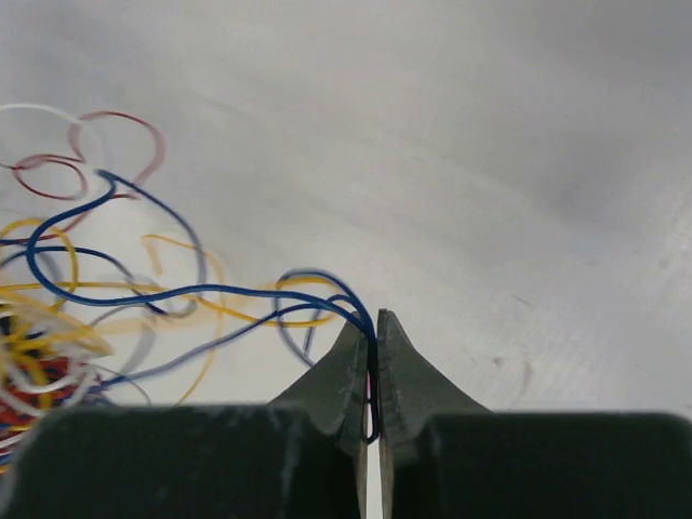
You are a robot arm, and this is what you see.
The estimated depth of pixel (656, 150) from the camera is one hundred eighty-three millimetres.
Measured from the camera, the closer of pixel (302, 342) and pixel (364, 243) is pixel (364, 243).
Along the camera's viewing axis, pixel (460, 128) is two hundred twenty-two millimetres out.
